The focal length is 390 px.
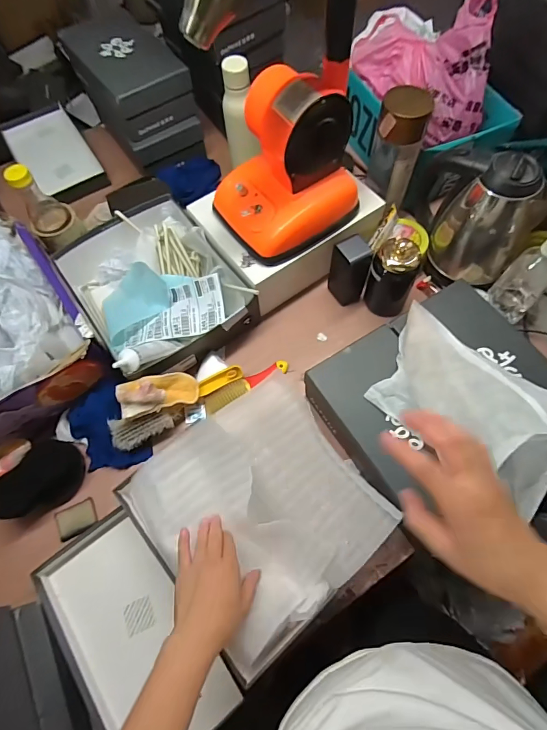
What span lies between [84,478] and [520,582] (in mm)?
604

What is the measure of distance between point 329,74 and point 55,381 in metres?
0.584

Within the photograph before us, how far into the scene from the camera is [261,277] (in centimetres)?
66.1

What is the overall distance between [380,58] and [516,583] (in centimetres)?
90.3

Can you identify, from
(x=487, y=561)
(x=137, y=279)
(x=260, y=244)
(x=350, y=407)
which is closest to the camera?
(x=487, y=561)

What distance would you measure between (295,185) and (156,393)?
390 mm

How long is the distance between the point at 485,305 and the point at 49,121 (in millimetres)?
1102

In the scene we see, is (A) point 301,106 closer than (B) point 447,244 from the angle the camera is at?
Yes

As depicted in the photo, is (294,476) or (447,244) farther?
(447,244)

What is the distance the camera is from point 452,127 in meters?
0.717

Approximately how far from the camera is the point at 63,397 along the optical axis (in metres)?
0.633

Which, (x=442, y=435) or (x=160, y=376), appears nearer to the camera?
(x=442, y=435)

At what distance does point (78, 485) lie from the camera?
62.9 cm

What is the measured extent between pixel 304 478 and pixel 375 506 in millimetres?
100

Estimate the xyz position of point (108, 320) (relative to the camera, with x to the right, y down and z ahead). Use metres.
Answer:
(-0.313, -0.084, 0.741)

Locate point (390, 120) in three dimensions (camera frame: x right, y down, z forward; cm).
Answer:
(19.2, -40.1, 63.5)

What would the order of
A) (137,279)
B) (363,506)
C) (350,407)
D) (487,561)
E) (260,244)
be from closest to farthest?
1. (487,561)
2. (363,506)
3. (350,407)
4. (260,244)
5. (137,279)

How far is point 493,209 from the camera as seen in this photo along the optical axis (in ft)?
2.026

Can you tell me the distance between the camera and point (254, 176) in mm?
634

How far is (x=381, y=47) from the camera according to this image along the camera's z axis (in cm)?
75.2

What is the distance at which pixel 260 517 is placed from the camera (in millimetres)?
500

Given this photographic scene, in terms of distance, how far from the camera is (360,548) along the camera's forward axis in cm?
48.8

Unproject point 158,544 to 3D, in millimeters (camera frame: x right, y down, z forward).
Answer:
(-156, 244, 531)
